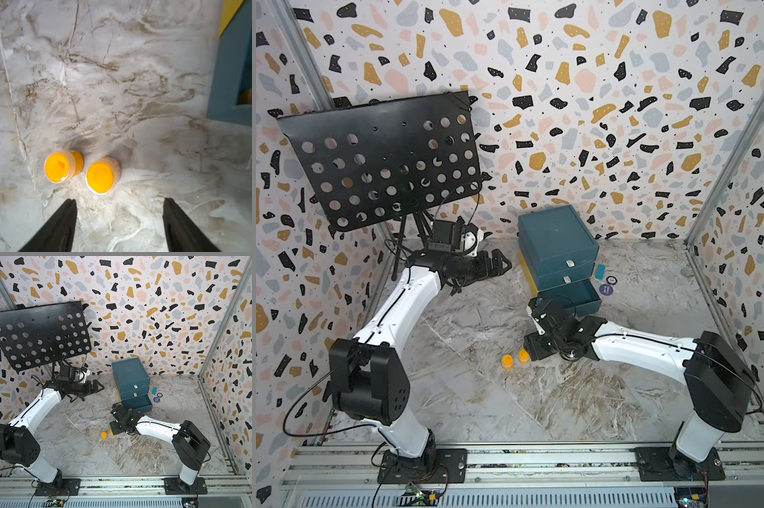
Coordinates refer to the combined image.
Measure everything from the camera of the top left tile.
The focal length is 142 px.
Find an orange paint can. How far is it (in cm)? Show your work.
Location: (100, 176)
Endpoints: (89, 166), (116, 183)
Apparent size = √((116 - 89)² + (183 - 166)²) = 32 px
Physical size ≈ 3.3 cm
Depth = focal length · physical size / apparent size = 142 · 3.3 / 32 = 14.6 cm
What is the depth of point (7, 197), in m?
0.205
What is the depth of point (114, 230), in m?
0.170
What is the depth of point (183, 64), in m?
0.173
